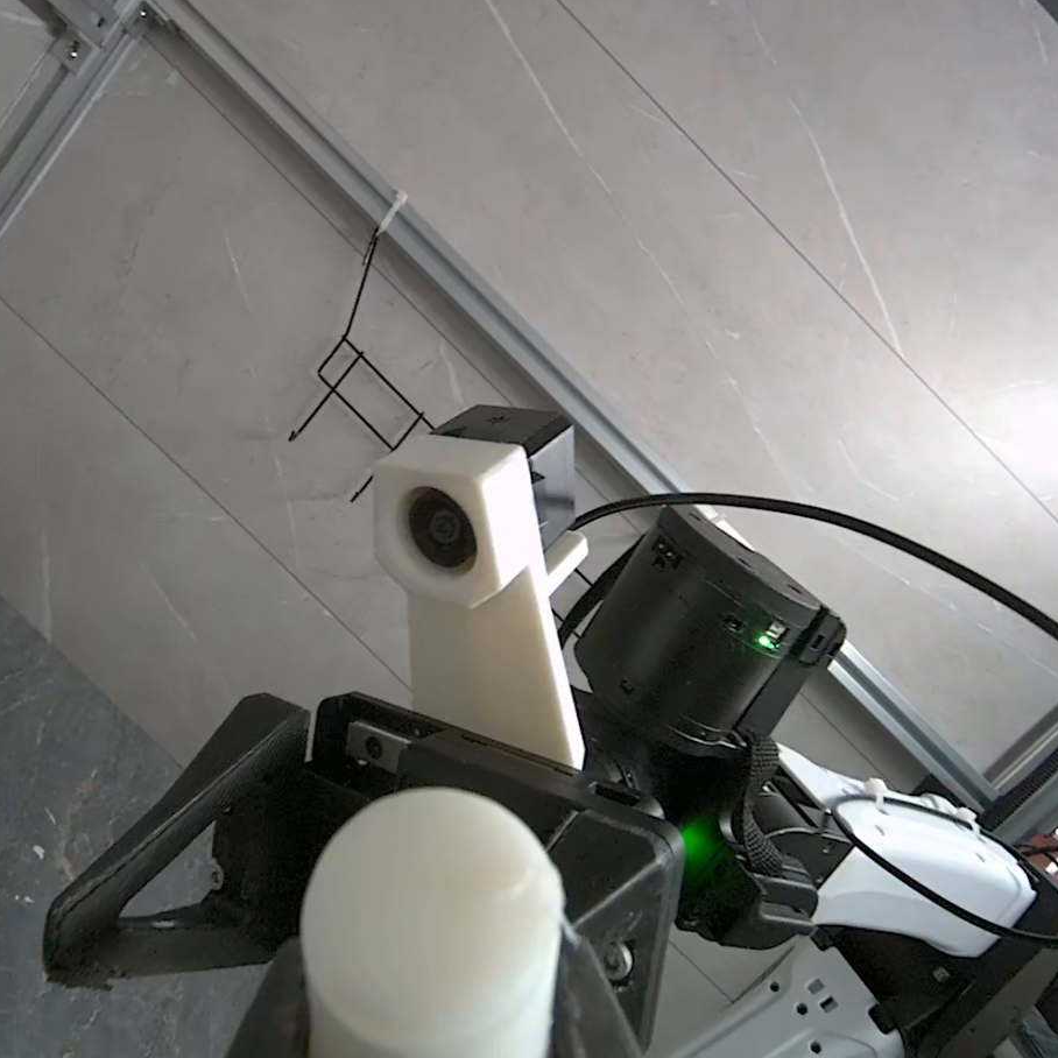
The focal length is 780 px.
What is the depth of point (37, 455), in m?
0.75
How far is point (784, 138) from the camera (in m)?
0.65
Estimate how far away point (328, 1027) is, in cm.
6.1
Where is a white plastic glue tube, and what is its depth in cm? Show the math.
Pixel: (431, 900)
Edge pixels: (310, 1034), (550, 1034)
Apparent size = 550 - 310 = 240 px
Actual size ≈ 1.9 cm
Depth = focal length * actual size / apparent size = 780 * 1.9 / 240 = 6.2 cm
